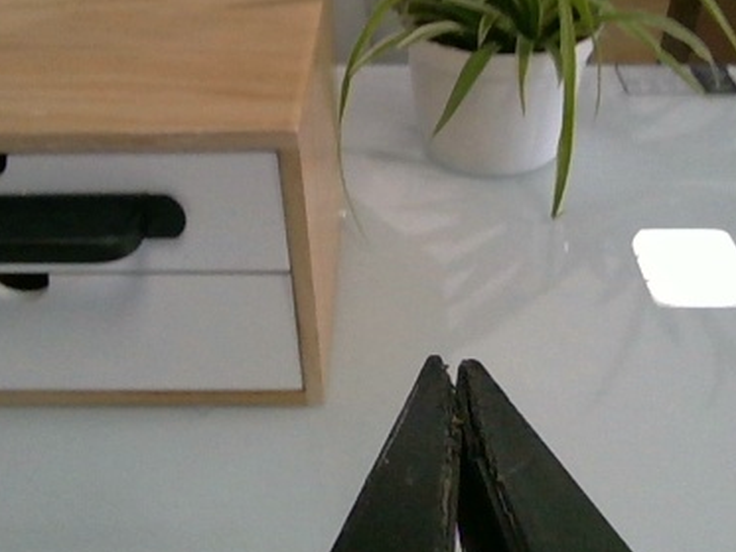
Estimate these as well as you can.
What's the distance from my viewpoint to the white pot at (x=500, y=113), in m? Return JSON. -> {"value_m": 0.674}
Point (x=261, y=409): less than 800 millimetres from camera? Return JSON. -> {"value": true}
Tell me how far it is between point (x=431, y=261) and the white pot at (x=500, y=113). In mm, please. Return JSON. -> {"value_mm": 146}
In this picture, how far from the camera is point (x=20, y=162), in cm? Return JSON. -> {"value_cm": 41.0}
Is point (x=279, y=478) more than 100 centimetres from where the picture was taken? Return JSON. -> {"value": false}
